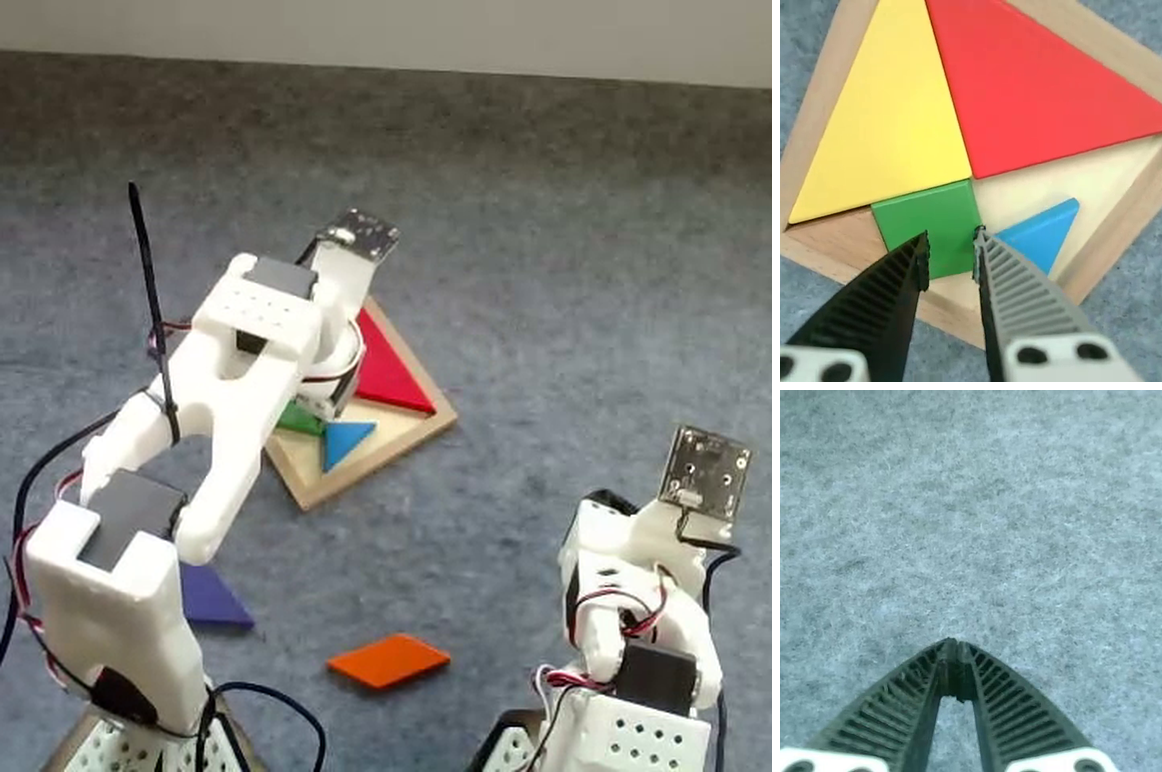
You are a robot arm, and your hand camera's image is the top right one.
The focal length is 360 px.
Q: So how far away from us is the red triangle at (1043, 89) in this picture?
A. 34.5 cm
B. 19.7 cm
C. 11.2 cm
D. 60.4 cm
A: C
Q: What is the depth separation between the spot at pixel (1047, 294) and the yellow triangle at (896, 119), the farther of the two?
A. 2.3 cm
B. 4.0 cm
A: A
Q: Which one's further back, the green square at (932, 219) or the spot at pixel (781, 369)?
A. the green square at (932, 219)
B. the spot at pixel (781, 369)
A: A
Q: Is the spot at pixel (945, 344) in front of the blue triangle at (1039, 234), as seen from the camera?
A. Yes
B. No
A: B
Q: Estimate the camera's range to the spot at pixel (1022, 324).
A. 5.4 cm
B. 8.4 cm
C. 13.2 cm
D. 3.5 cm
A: B
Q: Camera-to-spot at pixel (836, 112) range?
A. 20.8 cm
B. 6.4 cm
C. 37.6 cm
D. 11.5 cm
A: D
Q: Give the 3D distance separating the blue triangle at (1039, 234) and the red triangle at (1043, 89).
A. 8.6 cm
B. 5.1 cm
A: B
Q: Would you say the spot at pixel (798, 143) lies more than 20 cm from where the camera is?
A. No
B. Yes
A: A
